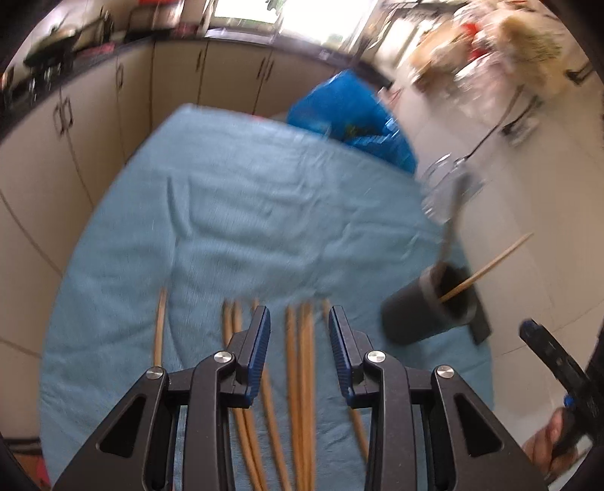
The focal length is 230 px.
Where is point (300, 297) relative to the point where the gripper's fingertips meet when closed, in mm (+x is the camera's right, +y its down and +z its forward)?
(0, 16, 132)

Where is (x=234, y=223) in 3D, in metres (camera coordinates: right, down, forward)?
(-0.083, -0.037, 0.284)

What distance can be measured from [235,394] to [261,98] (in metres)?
1.47

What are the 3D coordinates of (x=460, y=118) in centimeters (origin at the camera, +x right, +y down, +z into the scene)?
(57.7, -48.1, 57.8)

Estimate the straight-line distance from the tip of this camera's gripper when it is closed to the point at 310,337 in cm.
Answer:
12.1

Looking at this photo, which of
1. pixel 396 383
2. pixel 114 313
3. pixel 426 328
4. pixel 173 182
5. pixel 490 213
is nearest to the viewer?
pixel 396 383

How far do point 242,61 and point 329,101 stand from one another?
80.0 centimetres

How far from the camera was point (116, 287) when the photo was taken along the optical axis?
187 millimetres

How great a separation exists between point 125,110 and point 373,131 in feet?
4.19

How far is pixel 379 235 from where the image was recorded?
1.208ft

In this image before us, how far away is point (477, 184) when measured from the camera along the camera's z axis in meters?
0.38

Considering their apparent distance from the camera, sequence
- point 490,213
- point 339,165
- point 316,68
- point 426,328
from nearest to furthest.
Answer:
1. point 426,328
2. point 339,165
3. point 490,213
4. point 316,68

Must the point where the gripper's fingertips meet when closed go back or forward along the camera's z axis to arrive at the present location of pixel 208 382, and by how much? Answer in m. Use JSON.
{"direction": "back", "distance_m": 0.067}

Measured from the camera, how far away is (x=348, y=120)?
0.68 metres

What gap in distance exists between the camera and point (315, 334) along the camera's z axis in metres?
0.24

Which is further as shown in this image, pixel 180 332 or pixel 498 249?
pixel 498 249

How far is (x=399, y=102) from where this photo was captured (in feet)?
3.12

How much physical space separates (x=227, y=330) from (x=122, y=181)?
0.859ft

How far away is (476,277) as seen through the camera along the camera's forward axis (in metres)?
0.22

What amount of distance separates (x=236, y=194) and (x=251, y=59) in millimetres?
1181

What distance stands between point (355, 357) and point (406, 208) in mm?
442

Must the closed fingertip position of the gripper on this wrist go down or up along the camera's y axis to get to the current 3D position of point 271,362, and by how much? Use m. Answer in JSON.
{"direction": "down", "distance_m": 0.074}

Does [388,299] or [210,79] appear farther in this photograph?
[210,79]

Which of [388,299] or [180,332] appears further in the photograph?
[388,299]

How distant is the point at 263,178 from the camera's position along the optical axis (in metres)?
0.35

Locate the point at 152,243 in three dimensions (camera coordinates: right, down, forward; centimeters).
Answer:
(-17.1, -1.1, 22.9)

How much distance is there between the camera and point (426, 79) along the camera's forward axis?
2.225 feet
